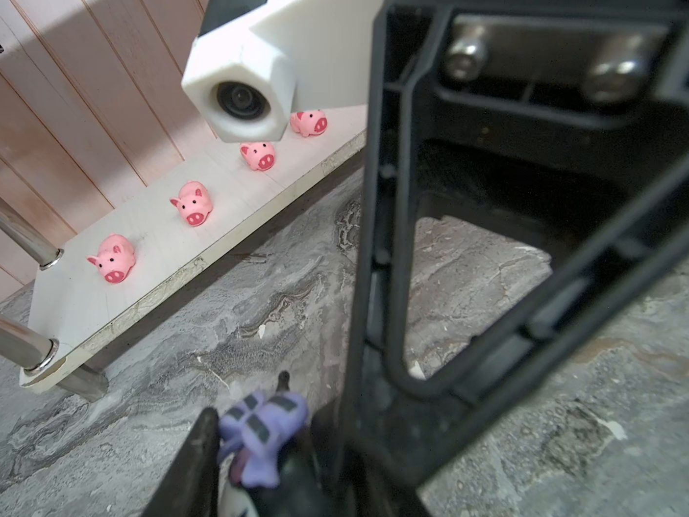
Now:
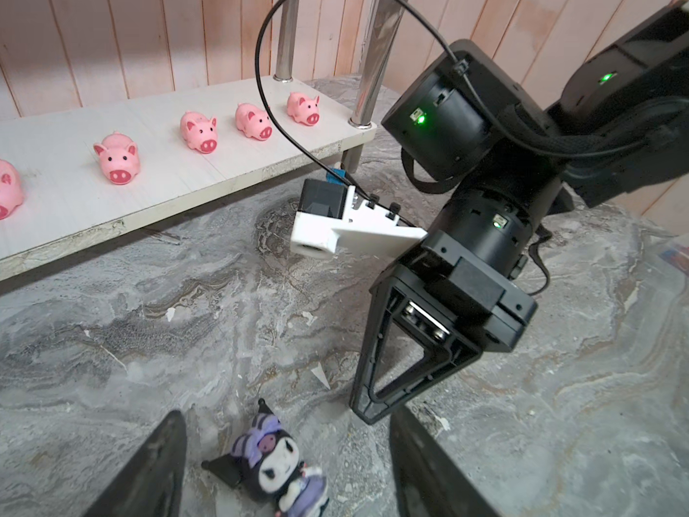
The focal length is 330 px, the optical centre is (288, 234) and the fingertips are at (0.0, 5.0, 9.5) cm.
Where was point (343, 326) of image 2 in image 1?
[445, 313]
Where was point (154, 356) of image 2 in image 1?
[250, 374]
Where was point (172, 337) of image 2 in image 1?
[264, 353]
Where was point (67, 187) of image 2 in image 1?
[162, 240]
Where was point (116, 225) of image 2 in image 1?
[197, 262]
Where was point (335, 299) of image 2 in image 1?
[432, 282]
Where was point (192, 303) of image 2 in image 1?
[280, 317]
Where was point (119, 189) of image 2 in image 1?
[197, 229]
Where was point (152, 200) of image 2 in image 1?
[222, 231]
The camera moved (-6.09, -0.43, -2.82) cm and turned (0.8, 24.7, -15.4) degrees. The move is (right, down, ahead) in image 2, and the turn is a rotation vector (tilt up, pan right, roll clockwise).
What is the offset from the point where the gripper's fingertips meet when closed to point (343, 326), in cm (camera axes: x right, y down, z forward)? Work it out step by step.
In image 1: (445, 313)
Lens distortion: small
Without the rotation = (445, 313) rotated by (-0.8, -24.7, 15.4) degrees = (270, 328)
Disparity in x = 270 − 343 = -73 px
Pixels from centre = 270 − 288 = -18 px
Depth = (focal length × move right − pixels from centre × move ahead) ÷ disparity = (330 × (-6.09) − (-18) × (-2.82)) ÷ (-73) = (-2009.7 − 50.76) ÷ (-73) = -2060.46 ÷ (-73) = 28.2 cm
Right of the camera ≈ 4.7 cm
Down from the camera ≈ 7.4 cm
Offset = (right, down, depth) − fingertips = (4.7, 7.4, 28.2) − (0.0, 5.0, 9.5) = (4.7, 2.4, 18.7) cm
Is that point where the fingertips would close? no
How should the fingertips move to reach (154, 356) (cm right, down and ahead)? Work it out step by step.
In image 1: (250, 374)
Lens distortion: small
Without the rotation = (250, 374) rotated by (-0.8, -24.7, 15.4) degrees = (41, 367)
Disparity in x = 41 − 154 = -113 px
Pixels from centre = 41 − 288 = -247 px
Depth = (focal length × move right − pixels from centre × move ahead) ÷ disparity = (330 × (-6.09) − (-247) × (-2.82)) ÷ (-113) = (-2009.7 − 696.54) ÷ (-113) = -2706.24 ÷ (-113) = 23.9 cm
Right of the camera ≈ -9.8 cm
Down from the camera ≈ 8.3 cm
Offset = (right, down, depth) − fingertips = (-9.8, 8.3, 23.9) − (0.0, 5.0, 9.5) = (-9.8, 3.3, 14.4) cm
Is that point where the fingertips would close? no
